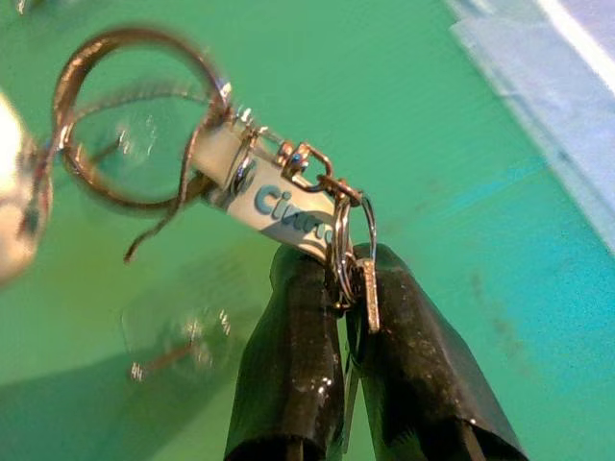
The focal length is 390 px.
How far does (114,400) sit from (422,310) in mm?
117

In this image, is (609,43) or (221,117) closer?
(221,117)

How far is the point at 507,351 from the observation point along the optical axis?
109 millimetres

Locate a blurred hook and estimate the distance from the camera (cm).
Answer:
(168, 354), 13.2 cm

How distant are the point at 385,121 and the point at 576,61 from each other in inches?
2.55

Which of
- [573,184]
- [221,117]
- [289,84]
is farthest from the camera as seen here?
[289,84]

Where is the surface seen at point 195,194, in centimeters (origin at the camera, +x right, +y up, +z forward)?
(-2.3, 0.6, 8.2)

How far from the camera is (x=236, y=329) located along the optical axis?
129mm

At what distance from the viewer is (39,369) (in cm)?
14.1

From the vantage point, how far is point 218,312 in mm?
132

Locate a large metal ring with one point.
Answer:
(134,126)

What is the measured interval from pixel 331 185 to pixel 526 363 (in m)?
0.077

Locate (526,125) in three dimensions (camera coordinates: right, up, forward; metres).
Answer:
(0.072, 0.033, 0.126)

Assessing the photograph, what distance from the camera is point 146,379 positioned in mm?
132

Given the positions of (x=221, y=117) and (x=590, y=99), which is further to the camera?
(x=590, y=99)

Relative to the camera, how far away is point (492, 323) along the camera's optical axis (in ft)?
0.367

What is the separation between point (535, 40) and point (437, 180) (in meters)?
0.061

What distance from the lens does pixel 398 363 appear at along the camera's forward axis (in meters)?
0.062

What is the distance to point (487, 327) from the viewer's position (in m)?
0.112
